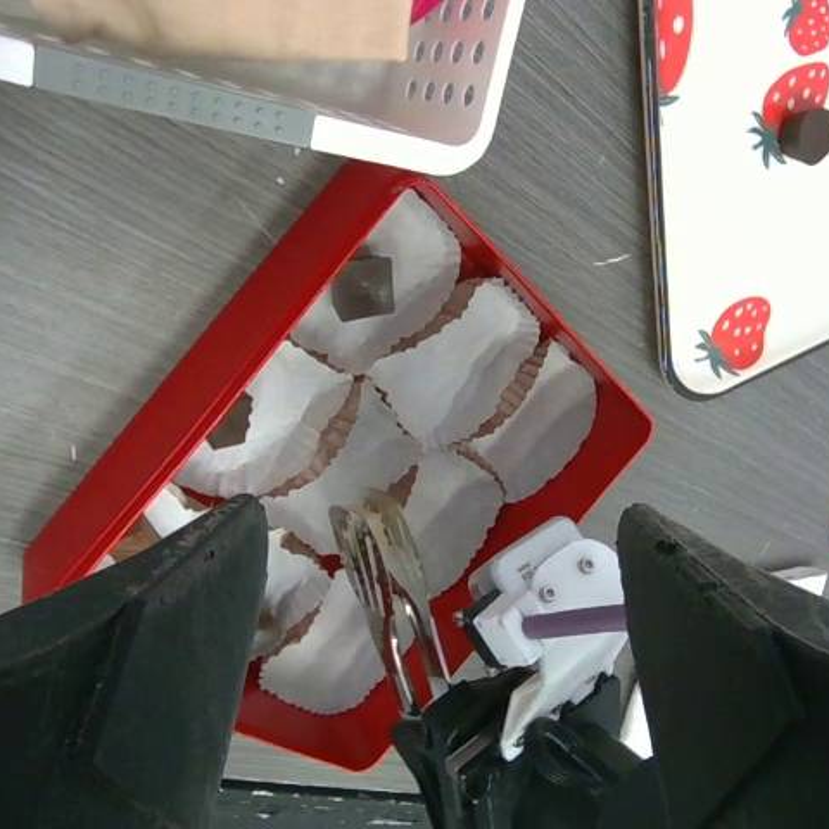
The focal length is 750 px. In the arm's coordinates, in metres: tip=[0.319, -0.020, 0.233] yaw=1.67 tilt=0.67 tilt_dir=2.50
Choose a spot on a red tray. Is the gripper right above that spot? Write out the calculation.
Red tray: at (151, 439)
Spot straight below the gripper: (214, 291)
Gap right in the image ≈ -0.037 m
Gap up in the image ≈ -0.053 m
Image right, in the arm's axes = (cos(yaw), sin(yaw)) = (cos(1.67), sin(1.67)) = (-0.099, 0.995)
Image up, in the arm's axes = (-sin(yaw), cos(yaw)) = (-0.995, -0.099)
Move = gap right × image right + gap up × image up = -0.037 × (-0.099, 0.995) + (-0.053) × (-0.995, -0.099) = (0.056, -0.032) m
New position = tip + move = (0.319, -0.020) + (0.056, -0.032) = (0.375, -0.052) m
Distance to move = √(0.056² + (-0.032)²) = 0.064 m
Lined up (within 0.02 m)? 0.064 ≥ 0.02, so no
